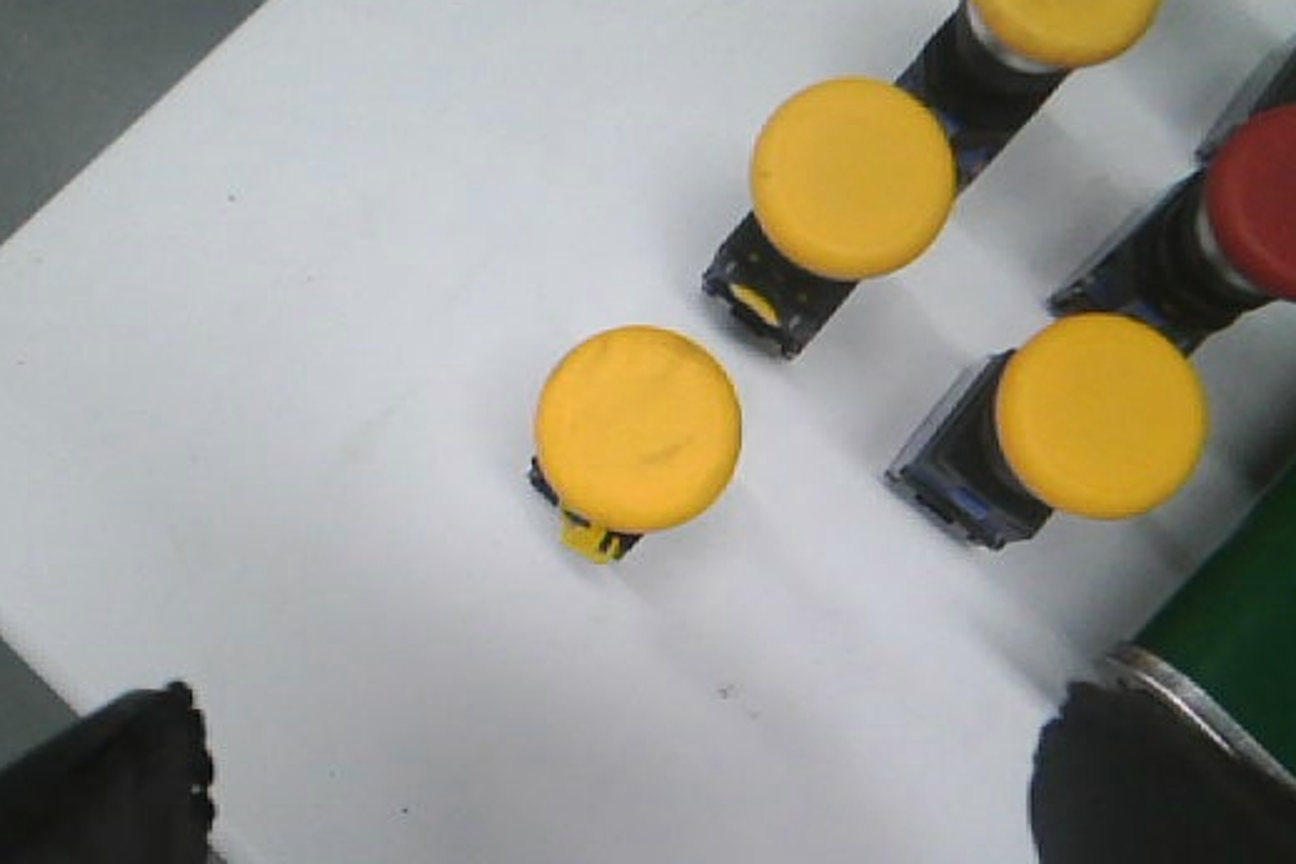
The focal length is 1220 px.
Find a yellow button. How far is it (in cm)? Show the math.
Location: (852, 176)
Edge pixels: (752, 178), (955, 178)
Apparent span = 955 - 752 = 203 px
True span ≈ 3.8 cm
Distance from the camera = focal length × true span / apparent span = 1220 × 3.8 / 203 = 22.8 cm
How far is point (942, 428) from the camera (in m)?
0.271
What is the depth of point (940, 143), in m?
0.229
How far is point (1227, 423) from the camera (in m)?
0.302
